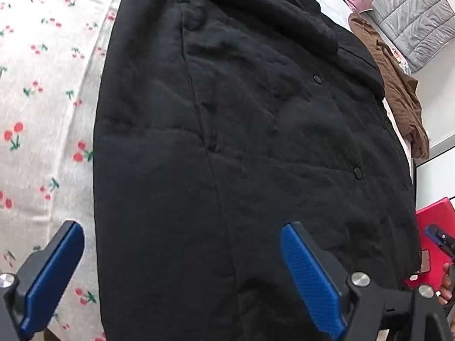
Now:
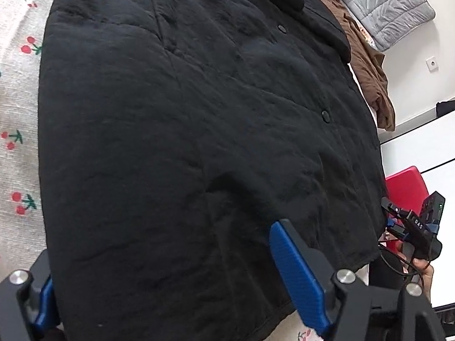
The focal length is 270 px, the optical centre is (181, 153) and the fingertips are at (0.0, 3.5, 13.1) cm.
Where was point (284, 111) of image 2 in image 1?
[316, 183]
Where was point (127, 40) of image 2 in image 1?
[170, 154]
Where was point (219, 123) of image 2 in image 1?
[252, 225]
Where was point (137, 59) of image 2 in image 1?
[181, 177]
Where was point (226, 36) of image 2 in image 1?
[263, 108]
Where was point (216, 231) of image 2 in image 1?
[242, 323]
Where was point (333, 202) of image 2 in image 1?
[361, 264]
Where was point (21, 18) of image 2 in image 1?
[69, 121]
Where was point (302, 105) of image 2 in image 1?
[334, 168]
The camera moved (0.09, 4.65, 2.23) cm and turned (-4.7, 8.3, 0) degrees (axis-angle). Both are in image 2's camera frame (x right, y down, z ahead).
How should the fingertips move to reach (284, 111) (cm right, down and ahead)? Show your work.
In image 1: (316, 183)
Lens distortion: too large to triangulate
Estimated depth ≈ 23.0 cm
Right of the camera ≈ 9.3 cm
Down from the camera ≈ -3.8 cm
From the fingertips = (right, down, depth) - fingertips = (9.3, -3.8, 23.0) - (0.0, 3.5, 13.1) = (9.3, -7.3, 9.9) cm
Between the fingers? no
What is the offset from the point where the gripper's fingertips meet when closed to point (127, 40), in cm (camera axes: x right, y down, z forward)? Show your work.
In image 1: (170, 154)
Lens distortion: too large to triangulate
Estimated depth ≈ 13.8 cm
Right of the camera ≈ -3.0 cm
Down from the camera ≈ -6.3 cm
From the fingertips = (right, down, depth) - fingertips = (-3.0, -6.3, 13.8) - (0.0, 3.5, 13.1) = (-3.0, -9.8, 0.7) cm
Between the fingers? no
